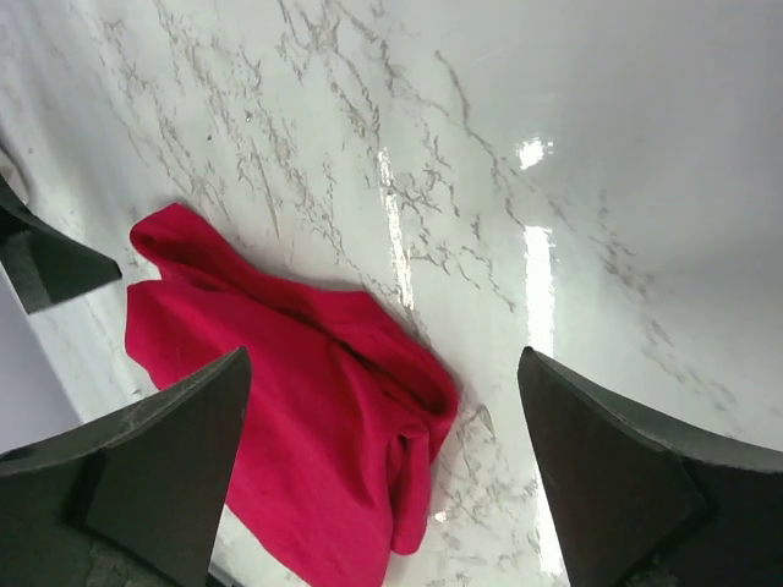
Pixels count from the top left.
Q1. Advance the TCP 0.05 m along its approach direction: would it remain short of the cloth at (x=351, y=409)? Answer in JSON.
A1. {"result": false}

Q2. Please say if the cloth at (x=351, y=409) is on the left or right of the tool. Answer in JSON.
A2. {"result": "left"}

